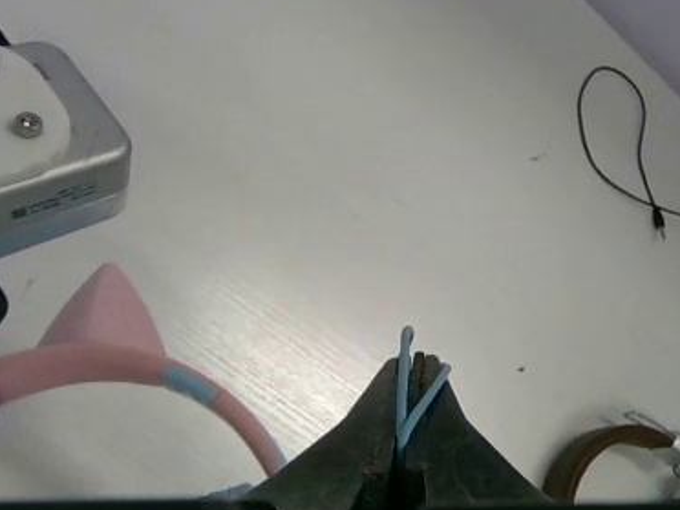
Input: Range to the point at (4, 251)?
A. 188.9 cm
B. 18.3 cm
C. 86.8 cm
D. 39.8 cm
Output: B.
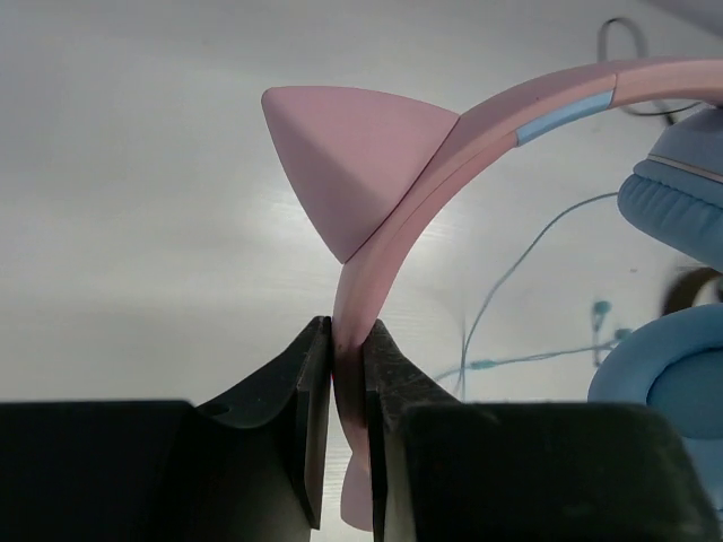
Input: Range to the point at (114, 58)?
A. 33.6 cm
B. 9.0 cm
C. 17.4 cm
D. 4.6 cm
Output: A.
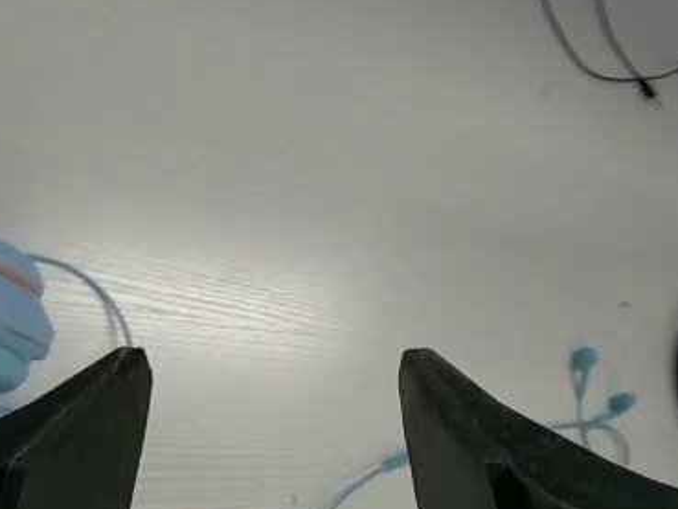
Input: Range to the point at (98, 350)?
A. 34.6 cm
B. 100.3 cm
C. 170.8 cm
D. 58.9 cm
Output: A.
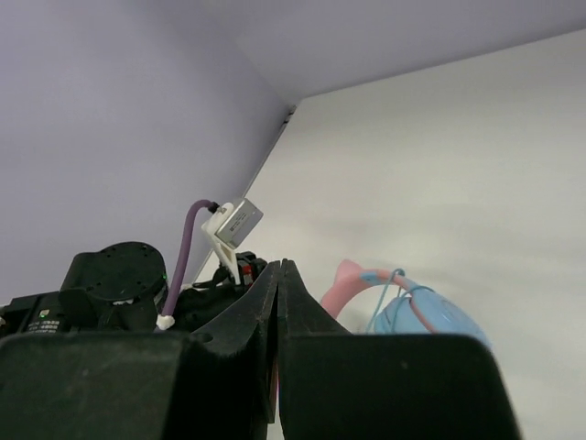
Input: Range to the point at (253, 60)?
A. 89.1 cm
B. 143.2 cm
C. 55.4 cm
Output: A.
